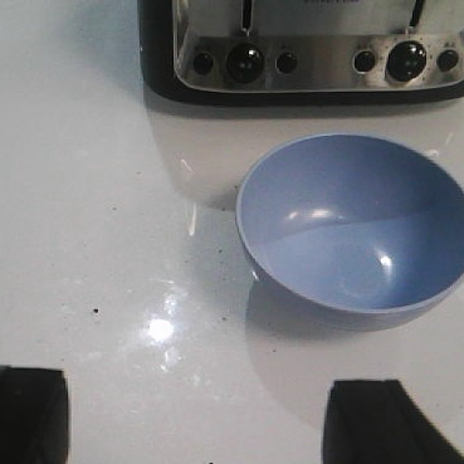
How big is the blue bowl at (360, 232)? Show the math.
Actual size ~ 13.2 cm
Edges: (247, 174), (459, 281)
Size in the image = sqrt((459 - 247)**2 + (281 - 174)**2) = 237 px
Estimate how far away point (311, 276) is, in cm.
38.6
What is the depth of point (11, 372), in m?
0.111
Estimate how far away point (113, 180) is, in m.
0.441
